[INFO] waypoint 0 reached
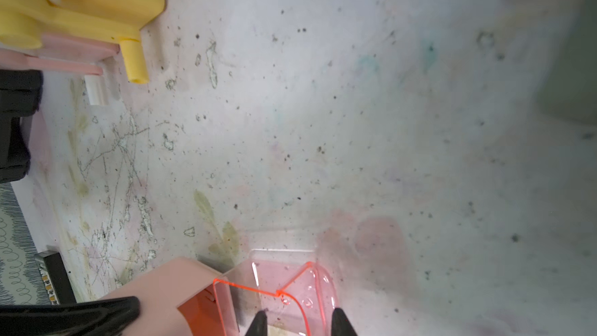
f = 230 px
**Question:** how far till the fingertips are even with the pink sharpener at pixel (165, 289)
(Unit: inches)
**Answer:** 1.4 inches.

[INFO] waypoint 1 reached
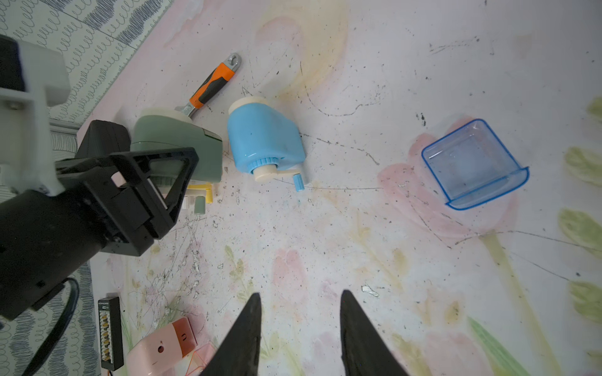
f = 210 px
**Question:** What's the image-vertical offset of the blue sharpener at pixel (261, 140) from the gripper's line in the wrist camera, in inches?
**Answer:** Up by 1.2 inches.

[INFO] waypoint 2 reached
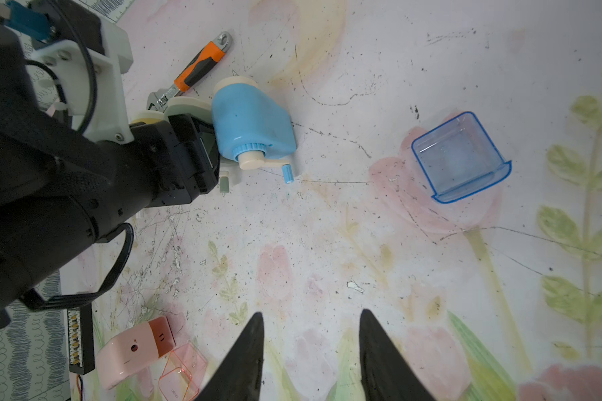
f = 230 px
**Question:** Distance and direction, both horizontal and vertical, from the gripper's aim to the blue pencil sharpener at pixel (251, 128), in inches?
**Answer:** Left by 2.2 inches; up by 1.9 inches.

